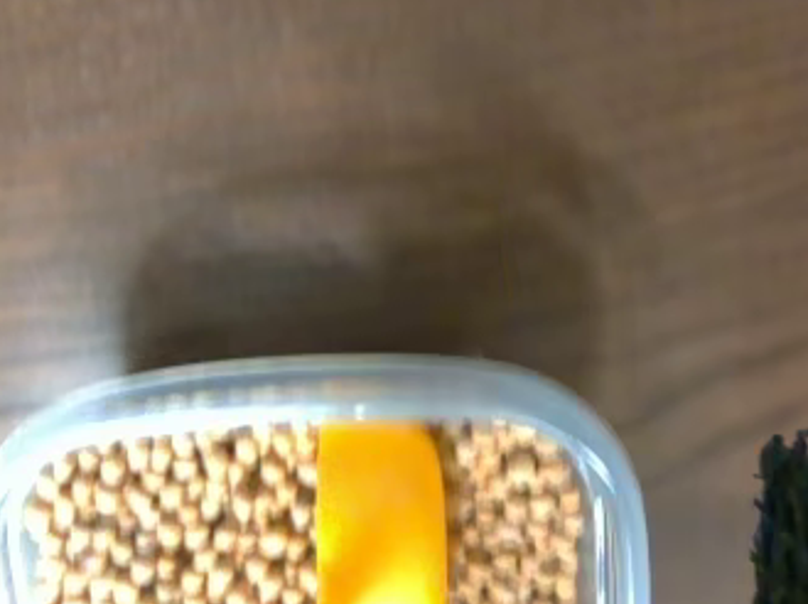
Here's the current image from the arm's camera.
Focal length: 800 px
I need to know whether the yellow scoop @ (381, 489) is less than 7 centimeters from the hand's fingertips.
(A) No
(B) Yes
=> (A) No
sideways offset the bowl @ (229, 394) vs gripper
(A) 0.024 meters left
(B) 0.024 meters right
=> (A) 0.024 meters left
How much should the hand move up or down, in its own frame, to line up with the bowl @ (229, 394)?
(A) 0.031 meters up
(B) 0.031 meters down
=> (B) 0.031 meters down
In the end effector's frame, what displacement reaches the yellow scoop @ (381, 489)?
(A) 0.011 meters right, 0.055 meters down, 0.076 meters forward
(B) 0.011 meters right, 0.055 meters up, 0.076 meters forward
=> (A) 0.011 meters right, 0.055 meters down, 0.076 meters forward
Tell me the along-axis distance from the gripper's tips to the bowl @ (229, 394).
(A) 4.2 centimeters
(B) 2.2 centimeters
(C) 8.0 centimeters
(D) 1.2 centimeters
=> (C) 8.0 centimeters
